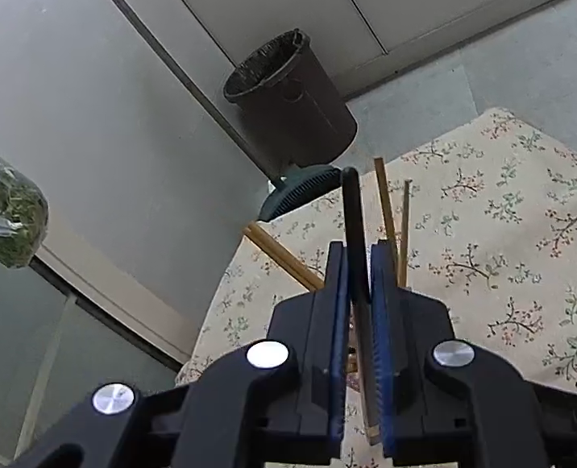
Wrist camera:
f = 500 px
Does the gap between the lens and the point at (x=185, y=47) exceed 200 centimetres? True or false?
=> false
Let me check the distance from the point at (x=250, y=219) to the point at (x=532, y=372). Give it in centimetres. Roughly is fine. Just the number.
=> 91
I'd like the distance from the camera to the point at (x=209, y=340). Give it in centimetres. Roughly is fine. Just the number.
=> 70
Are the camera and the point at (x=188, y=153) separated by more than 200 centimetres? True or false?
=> false
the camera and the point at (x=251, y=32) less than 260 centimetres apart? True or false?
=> true
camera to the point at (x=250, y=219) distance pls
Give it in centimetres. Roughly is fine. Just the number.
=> 123
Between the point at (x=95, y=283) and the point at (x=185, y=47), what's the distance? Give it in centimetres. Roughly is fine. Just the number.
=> 78
